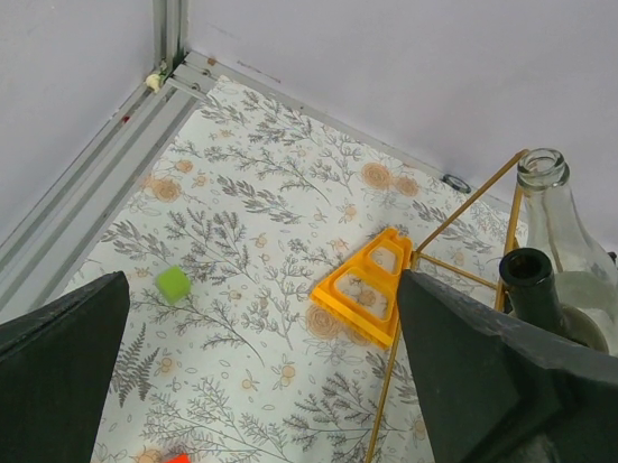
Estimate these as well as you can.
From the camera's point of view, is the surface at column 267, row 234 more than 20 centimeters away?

yes

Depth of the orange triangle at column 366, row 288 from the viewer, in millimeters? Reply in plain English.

Relative to the camera, the orange triangle at column 366, row 288 sits at a depth of 535 millimeters.

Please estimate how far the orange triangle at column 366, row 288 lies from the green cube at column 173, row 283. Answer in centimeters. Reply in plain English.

A straight line from the orange triangle at column 366, row 288 to the green cube at column 173, row 283 would be 20.8 centimeters long.

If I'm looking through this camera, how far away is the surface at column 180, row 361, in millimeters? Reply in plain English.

In camera coordinates, the surface at column 180, row 361 has a depth of 451 millimeters.

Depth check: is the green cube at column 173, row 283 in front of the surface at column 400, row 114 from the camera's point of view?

yes

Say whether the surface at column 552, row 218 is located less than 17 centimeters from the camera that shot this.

no

